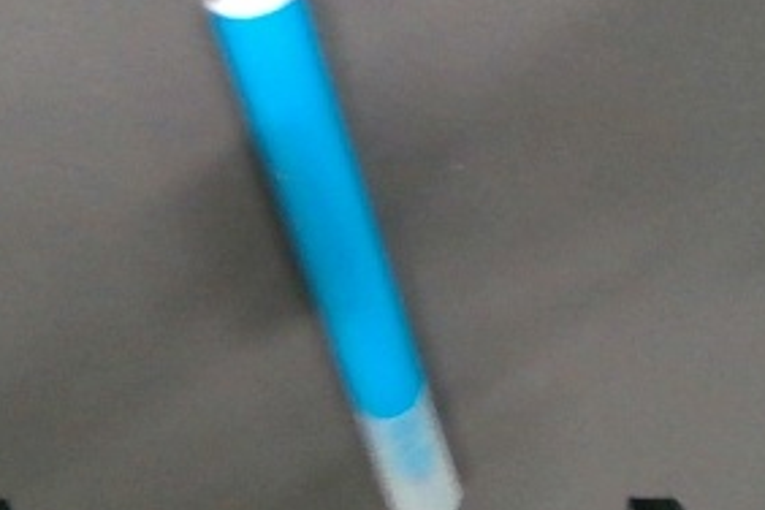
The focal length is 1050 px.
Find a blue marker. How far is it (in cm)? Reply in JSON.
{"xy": [261, 14], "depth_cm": 18.1}
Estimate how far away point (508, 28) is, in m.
0.203
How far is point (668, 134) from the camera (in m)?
0.219
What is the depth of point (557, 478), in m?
0.255
